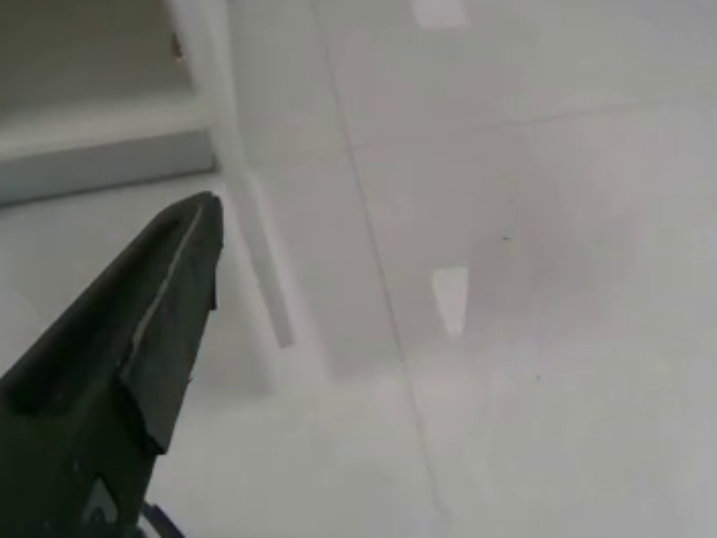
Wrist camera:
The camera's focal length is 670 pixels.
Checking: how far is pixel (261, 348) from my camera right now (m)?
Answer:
Roughly 0.852m.
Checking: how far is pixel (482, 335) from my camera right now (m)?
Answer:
Roughly 0.838m.
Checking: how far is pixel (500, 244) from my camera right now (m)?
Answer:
Roughly 0.925m.
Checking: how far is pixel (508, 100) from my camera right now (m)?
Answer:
Roughly 1.113m.
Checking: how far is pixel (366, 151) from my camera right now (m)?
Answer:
Roughly 1.058m.
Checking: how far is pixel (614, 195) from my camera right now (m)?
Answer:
Roughly 0.963m.
